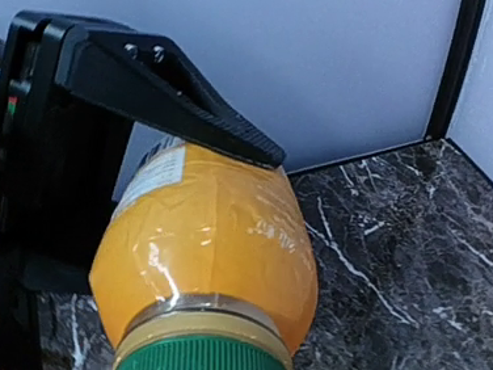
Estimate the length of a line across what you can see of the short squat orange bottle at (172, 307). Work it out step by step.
Real size ~ 5.6 cm
Endpoints: (95, 294), (307, 331)
Size in the image = sqrt((307 - 95)**2 + (331 - 294)**2) = 215 px
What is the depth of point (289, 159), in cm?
70.7
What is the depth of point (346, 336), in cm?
46.8
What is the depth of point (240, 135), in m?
0.143
